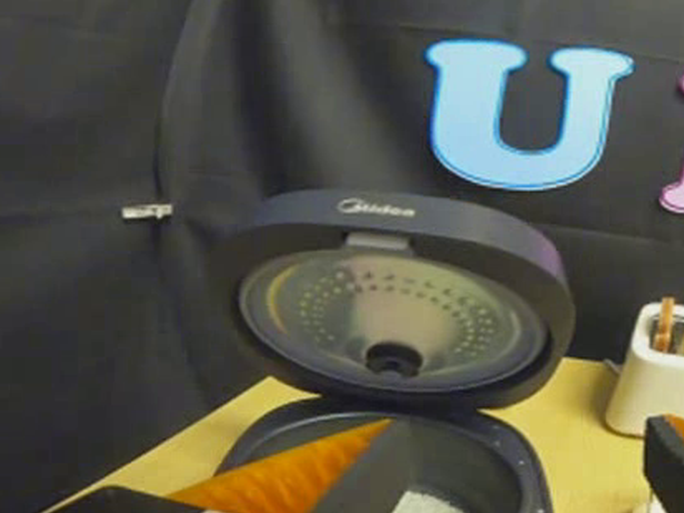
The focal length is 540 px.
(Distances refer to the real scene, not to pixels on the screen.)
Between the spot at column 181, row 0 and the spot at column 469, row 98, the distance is 62.7 cm.
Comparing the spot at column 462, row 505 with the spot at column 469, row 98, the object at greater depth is the spot at column 469, row 98.
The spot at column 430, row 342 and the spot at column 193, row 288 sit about 83.2 cm from each other.
